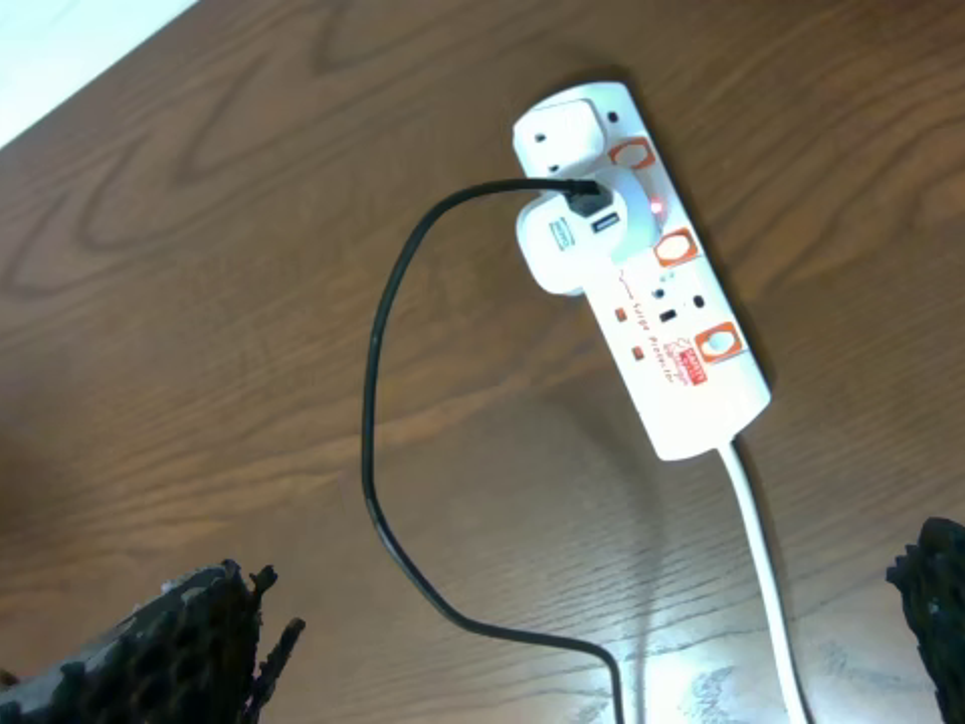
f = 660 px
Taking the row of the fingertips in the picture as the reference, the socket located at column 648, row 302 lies above it.
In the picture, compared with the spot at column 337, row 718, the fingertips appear higher.
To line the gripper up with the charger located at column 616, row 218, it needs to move 3 centimeters right.
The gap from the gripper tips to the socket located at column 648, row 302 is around 26 centimeters.
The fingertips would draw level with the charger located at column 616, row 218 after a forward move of 24 centimeters.
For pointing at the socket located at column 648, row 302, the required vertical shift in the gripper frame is down.
